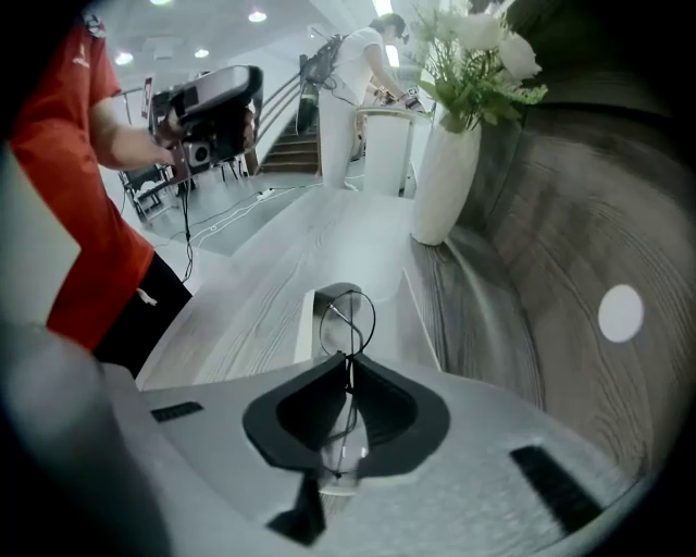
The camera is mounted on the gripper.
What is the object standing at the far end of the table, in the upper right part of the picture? It is a white vase holding white flowers and green foliage.
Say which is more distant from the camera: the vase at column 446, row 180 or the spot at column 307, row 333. vase
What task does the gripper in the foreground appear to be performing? The gripper appears to be handling a pair of thin-framed glasses.
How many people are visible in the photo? Two people
